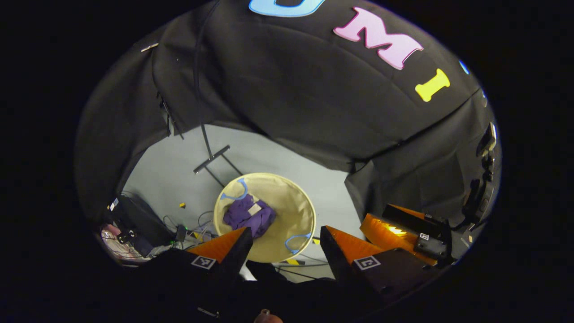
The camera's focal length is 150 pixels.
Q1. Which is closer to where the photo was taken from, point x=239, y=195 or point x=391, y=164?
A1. Point x=239, y=195 is closer to the camera.

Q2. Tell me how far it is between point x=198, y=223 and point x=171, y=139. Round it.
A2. That's roughly 80 cm.

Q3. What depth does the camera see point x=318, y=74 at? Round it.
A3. About 50 cm from the camera.

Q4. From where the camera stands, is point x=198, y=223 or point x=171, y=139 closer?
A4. Point x=198, y=223 is in front.

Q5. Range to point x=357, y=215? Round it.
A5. That's 106 cm.

